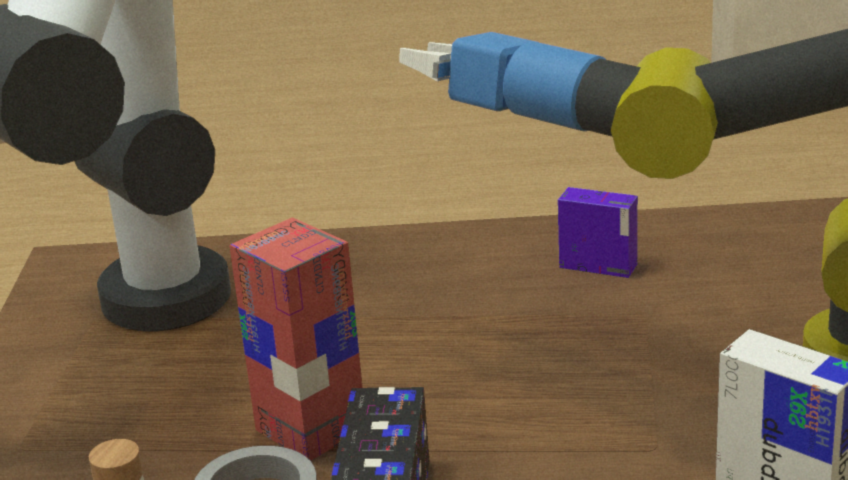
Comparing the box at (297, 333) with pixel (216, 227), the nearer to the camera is the box at (297, 333).
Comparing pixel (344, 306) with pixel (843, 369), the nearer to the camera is pixel (843, 369).
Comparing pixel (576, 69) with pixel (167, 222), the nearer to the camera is pixel (576, 69).
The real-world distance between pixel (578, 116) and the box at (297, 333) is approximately 29.3cm.
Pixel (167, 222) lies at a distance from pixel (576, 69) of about 48.1cm.
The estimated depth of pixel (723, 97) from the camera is 112.5cm.
